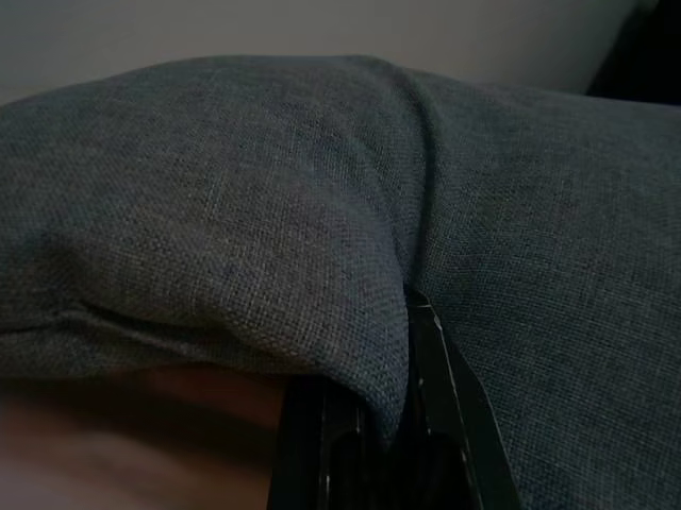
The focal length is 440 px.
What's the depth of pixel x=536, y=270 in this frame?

about 94 millimetres

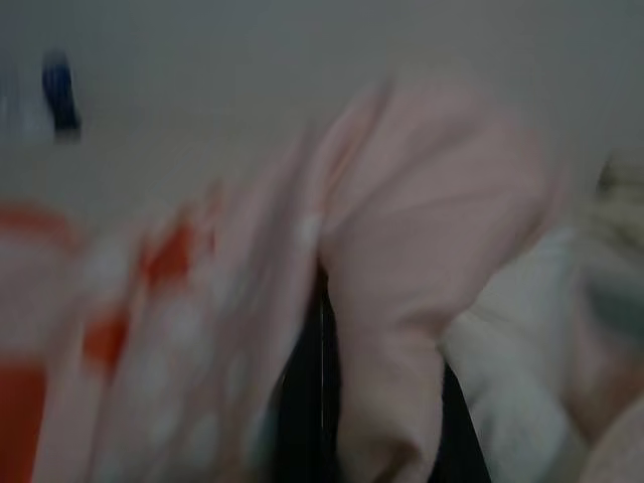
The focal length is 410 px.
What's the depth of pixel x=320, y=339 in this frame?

about 73 millimetres

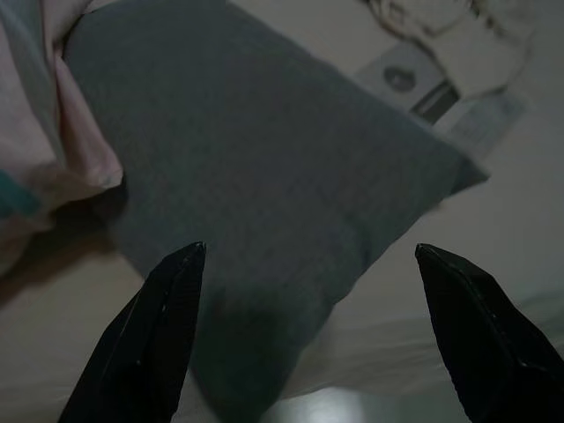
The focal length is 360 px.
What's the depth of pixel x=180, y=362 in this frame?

about 86 millimetres

